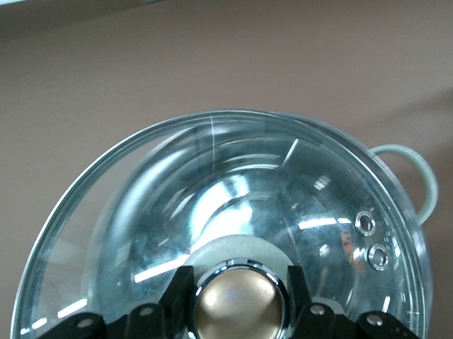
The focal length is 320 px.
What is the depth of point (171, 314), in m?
0.121
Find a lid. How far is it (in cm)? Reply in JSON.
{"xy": [283, 180], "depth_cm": 20.6}
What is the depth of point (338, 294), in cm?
19.5
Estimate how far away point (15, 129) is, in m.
0.376
